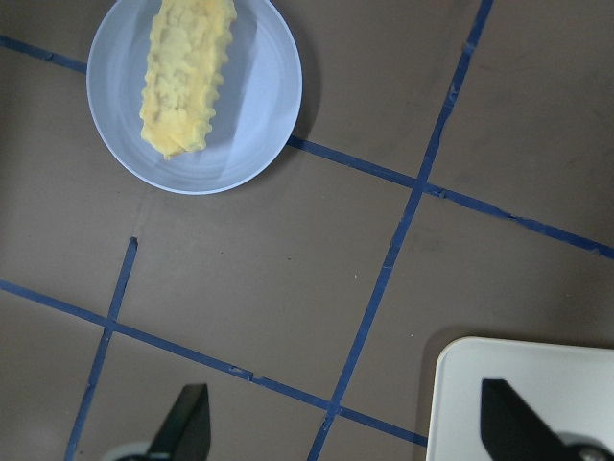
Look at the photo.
1. What depth does the camera see the plate at [258, 95] at? A rough figure will do.
421mm
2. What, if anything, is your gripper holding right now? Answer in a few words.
Nothing, it's empty
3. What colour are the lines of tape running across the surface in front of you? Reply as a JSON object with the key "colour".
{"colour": "blue"}
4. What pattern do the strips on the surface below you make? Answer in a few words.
A grid of crossing lines
5. The spot at [187, 71] is how far from the camera? A rough figure will do.
379mm
